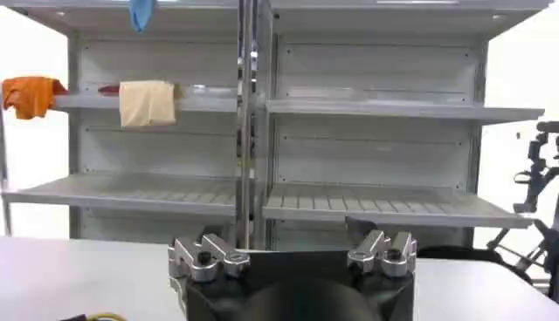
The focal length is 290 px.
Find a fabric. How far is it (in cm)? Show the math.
Location: (28, 92)
Edges: (34, 77), (34, 117)
Apparent size = 117 − 77 = 40 px
True size ≈ 14.0 cm
Depth = focal length × true size / apparent size = 290 × 14.0 / 40 = 101.5 cm
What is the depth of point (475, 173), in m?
1.270
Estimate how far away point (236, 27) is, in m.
1.189
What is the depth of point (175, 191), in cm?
117.2
